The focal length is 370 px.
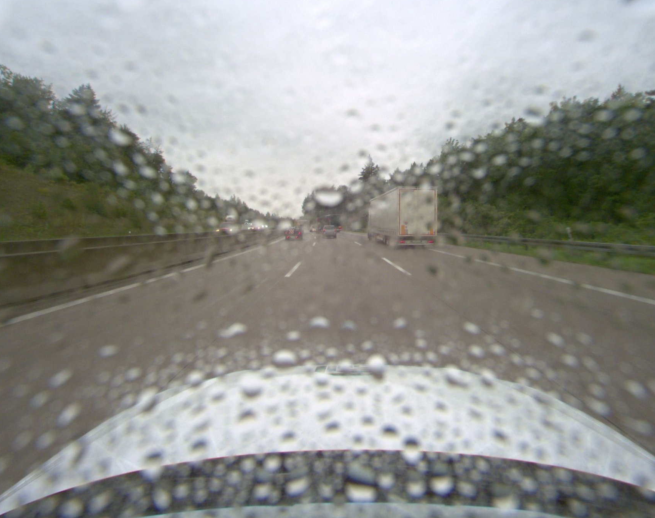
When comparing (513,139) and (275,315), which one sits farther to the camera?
(513,139)

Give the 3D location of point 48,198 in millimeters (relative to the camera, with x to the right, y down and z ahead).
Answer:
(-35436, -7747, 48407)

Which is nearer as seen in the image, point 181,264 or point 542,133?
point 181,264

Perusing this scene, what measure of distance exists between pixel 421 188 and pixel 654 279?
46.0 feet

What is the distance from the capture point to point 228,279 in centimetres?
1149

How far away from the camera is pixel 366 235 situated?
75.6ft

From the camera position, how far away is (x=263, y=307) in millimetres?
7336

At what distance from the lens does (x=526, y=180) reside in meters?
43.1

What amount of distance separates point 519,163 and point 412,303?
48652 millimetres

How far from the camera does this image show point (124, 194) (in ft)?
228

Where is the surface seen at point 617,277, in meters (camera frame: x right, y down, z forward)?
(8.00, 0.49, 10.05)

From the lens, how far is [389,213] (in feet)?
74.5

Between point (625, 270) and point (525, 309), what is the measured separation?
7.71 m

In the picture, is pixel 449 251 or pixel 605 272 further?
pixel 449 251

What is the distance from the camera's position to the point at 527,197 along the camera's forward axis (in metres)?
43.4

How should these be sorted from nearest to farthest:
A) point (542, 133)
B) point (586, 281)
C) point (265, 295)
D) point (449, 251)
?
point (265, 295) < point (586, 281) < point (449, 251) < point (542, 133)

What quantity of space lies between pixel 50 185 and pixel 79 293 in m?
55.5

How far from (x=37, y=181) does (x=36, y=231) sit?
16812 mm

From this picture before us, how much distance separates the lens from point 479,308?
22.0 ft

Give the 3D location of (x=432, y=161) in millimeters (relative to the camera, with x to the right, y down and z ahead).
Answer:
(6427, -5905, 22022)

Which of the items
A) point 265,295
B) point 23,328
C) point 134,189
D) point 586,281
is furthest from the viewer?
point 134,189

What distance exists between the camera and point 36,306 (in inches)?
324

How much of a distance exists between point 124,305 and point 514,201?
1564 inches
